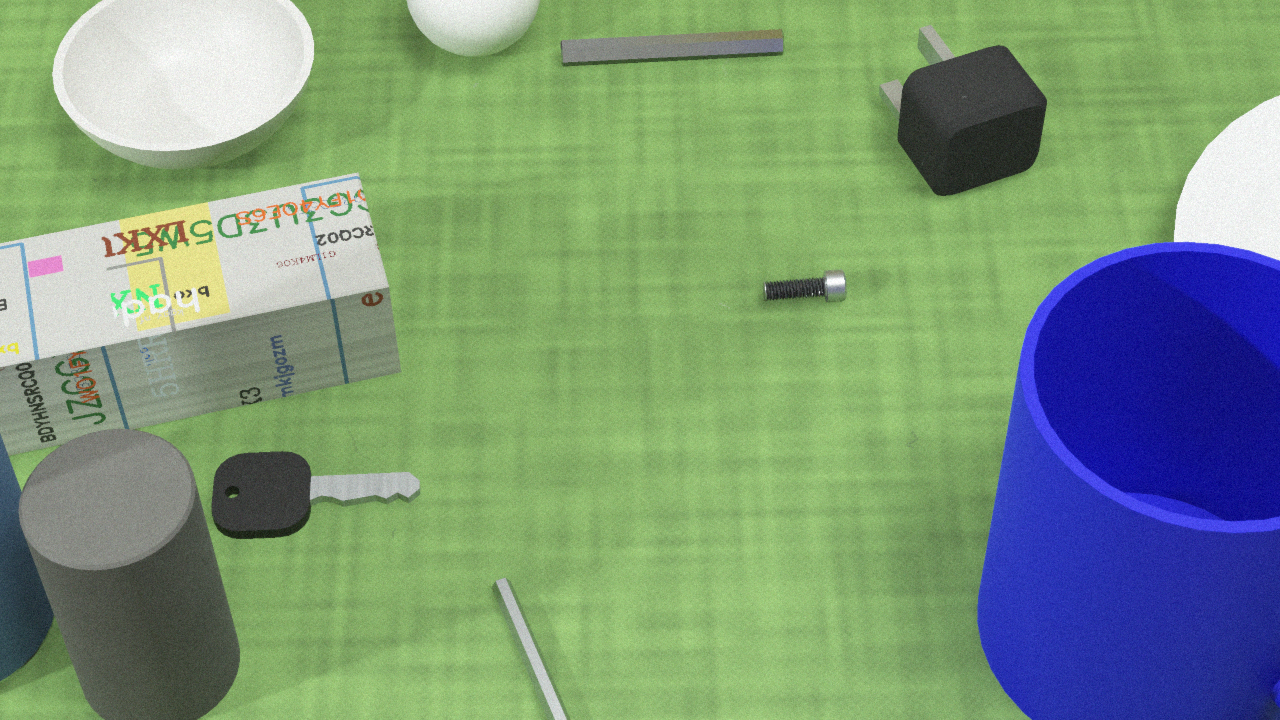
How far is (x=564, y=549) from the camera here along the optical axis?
0.617 meters

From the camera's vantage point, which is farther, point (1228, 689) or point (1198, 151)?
point (1198, 151)

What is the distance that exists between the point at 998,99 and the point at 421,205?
175 millimetres

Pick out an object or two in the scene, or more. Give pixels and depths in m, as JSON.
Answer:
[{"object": "key", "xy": [291, 493], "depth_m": 0.626}]

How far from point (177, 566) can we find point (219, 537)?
81 millimetres

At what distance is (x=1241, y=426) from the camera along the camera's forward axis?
1.926ft

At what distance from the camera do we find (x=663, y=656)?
1.953 feet

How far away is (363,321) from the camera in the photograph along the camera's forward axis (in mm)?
636

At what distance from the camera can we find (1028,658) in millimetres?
567

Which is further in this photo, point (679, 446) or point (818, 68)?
point (818, 68)

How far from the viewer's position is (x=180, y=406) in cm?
64.3

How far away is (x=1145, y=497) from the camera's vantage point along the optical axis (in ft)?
2.036

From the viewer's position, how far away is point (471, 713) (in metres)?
0.585

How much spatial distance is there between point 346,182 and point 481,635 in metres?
0.139

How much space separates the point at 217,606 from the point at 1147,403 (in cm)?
24.0

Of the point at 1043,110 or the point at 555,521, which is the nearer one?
the point at 555,521

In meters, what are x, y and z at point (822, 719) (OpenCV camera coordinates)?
(0.046, 0.091, 0.583)

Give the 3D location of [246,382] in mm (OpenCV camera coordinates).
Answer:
(-109, 6, 642)
